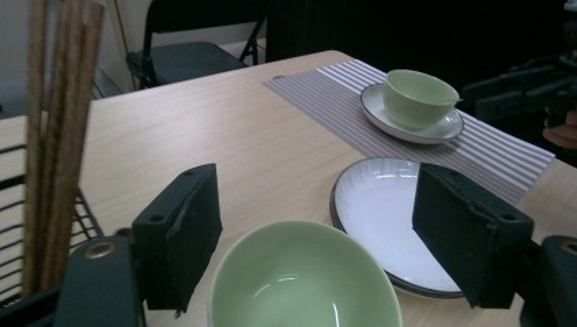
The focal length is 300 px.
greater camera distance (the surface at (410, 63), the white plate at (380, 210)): the surface at (410, 63)
